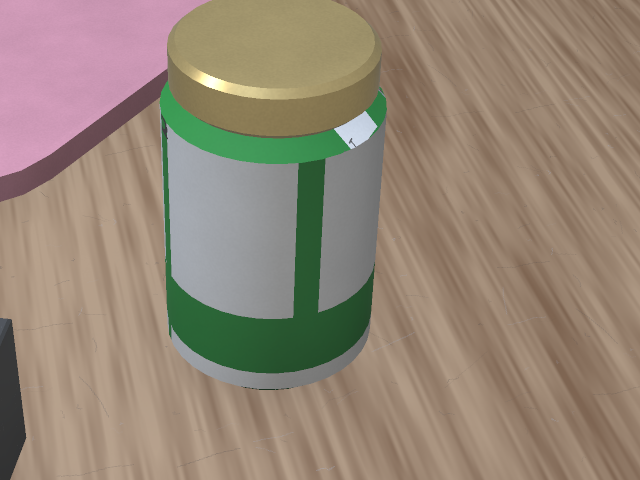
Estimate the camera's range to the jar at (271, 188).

370 millimetres

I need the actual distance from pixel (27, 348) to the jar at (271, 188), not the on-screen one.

110 millimetres

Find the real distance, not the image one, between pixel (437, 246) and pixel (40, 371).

142 millimetres

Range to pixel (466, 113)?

552 millimetres

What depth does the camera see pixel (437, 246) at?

482 millimetres

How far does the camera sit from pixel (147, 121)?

539 millimetres

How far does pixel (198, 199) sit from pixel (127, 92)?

166 millimetres

